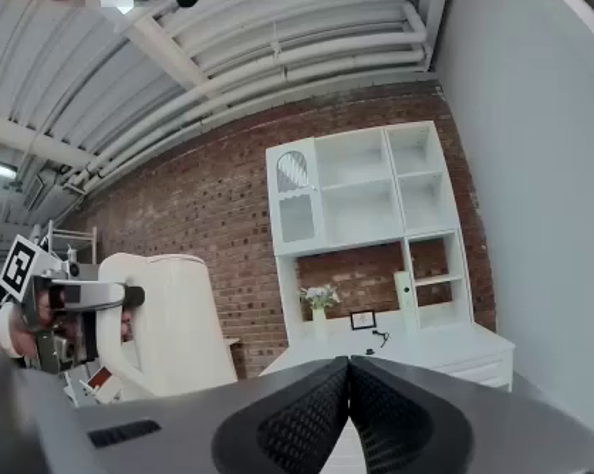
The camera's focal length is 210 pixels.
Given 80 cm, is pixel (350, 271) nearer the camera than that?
Nope.

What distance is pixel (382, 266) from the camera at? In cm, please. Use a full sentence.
The estimated depth of pixel (382, 266) from the camera is 130.7 cm.

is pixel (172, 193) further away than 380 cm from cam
Nope.

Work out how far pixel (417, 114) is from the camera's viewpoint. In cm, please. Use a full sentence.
Relative to the camera, pixel (417, 114) sits at a depth of 136.2 cm.

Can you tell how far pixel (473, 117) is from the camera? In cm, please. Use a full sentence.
The depth of pixel (473, 117) is 97.5 cm.

